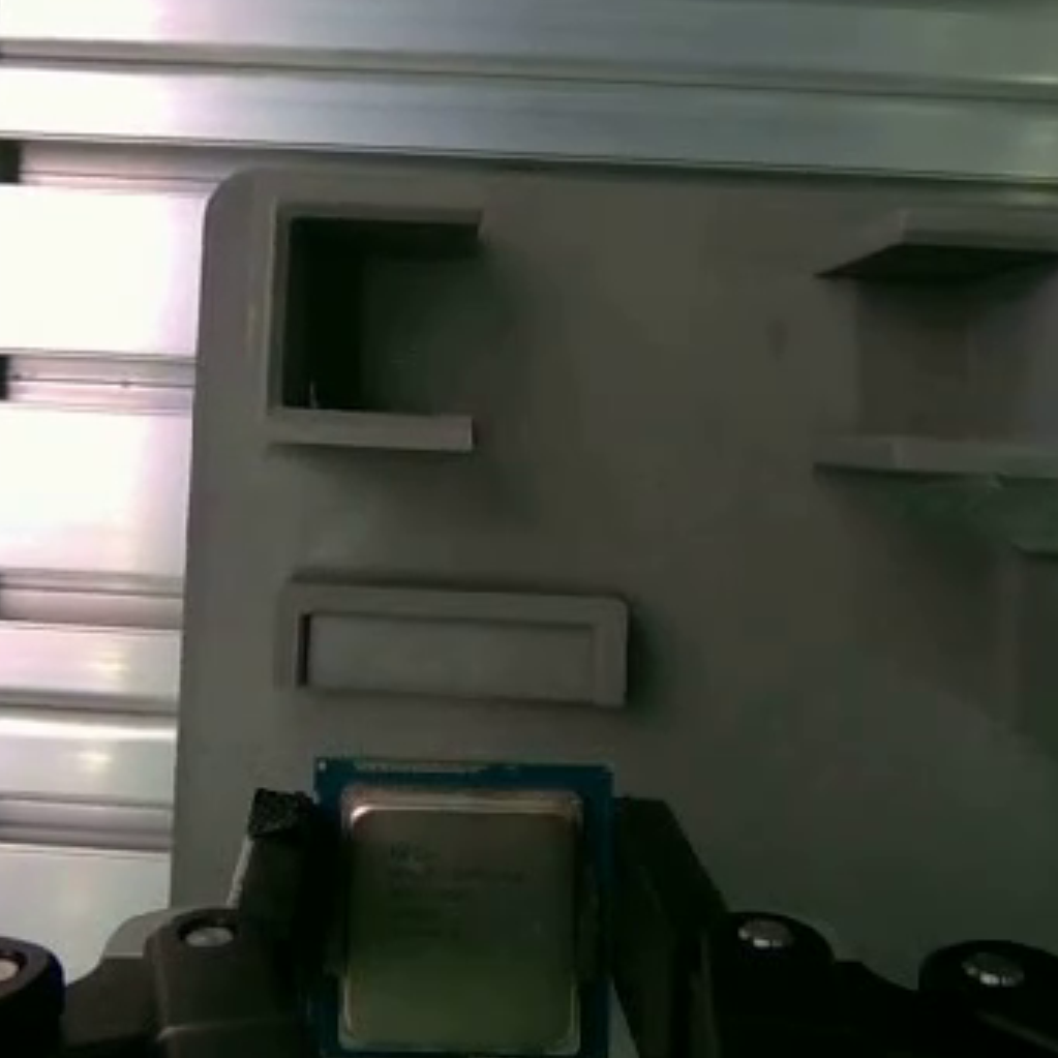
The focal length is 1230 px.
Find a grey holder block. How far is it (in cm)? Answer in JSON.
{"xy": [981, 314], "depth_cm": 20.4}
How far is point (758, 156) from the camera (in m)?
0.22
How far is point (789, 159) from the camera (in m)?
0.22
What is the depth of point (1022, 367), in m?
0.19
